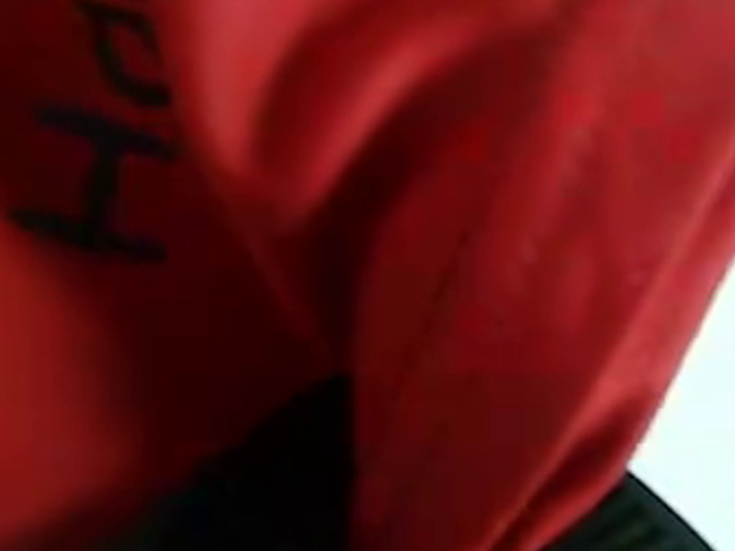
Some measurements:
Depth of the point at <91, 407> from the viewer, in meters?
0.147 m.
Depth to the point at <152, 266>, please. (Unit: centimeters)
14.5 cm.
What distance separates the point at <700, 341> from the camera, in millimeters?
261 mm.
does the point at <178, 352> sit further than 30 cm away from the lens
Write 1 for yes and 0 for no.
0
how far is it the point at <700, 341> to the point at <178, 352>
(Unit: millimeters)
164 mm.
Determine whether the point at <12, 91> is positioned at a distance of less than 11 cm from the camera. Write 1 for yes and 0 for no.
0
